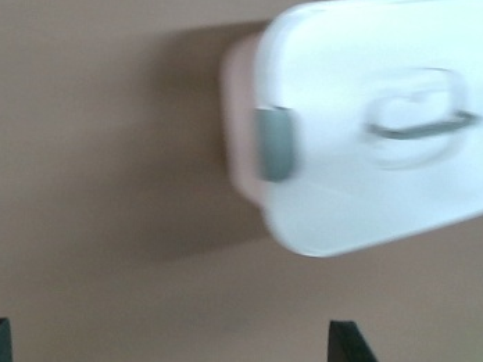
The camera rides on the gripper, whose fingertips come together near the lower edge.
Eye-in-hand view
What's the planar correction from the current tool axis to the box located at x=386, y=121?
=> It's 18.6 cm right and 5.6 cm up in the gripper's frame.
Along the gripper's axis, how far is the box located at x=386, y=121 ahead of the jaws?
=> Roughly 35.8 cm.
